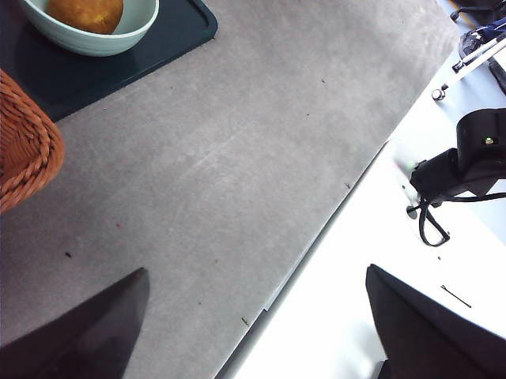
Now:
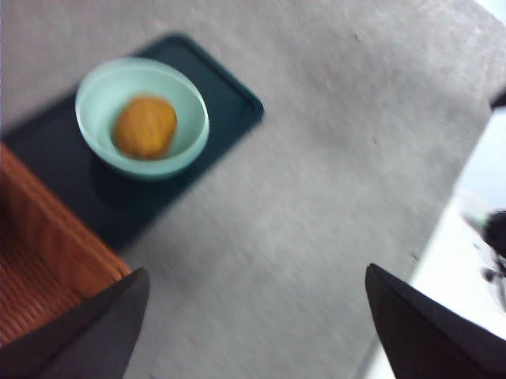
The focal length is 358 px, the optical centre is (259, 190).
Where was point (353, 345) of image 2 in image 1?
[285, 254]
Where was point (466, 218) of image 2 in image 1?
[397, 162]
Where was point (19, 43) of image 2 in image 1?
out of view
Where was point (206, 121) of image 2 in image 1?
[157, 7]
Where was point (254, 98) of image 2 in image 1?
[209, 12]
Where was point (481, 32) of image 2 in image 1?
[424, 12]
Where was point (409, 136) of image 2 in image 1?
[355, 84]
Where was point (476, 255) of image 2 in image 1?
[402, 194]
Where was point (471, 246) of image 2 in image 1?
[399, 187]
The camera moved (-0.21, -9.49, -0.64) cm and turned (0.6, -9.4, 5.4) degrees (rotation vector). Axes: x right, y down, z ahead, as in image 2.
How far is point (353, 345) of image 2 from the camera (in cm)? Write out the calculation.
Same point in image 1: (285, 254)
Lens distortion: small
With the camera's turn undone = (285, 254) rotated by (-0.6, 9.4, -5.4) degrees = (352, 254)
Shift in y = 254 - 345 = -91 px
Pixels from centre = 254 - 190 = 64 px
Depth = (focal length · move down - pixels from centre · move ahead) / shift = (358 · (-9.49) - 64 · (-0.64)) / (-91) = (-3397.42 - (-40.96)) / (-91) = -3356.46 / (-91) = 36.9 cm
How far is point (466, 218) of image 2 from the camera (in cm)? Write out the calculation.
Same point in image 1: (397, 162)
Lens distortion: small
With the camera's turn undone = (397, 162) rotated by (-0.6, 9.4, -5.4) degrees = (466, 147)
Shift in y = 147 - 218 = -71 px
Pixels from centre = 147 - 190 = -43 px
Depth = (focal length · move down - pixels from centre · move ahead) / shift = (358 · (-9.49) - (-43) · (-0.64)) / (-71) = (-3397.42 - 27.52) / (-71) = -3424.94 / (-71) = 48.2 cm
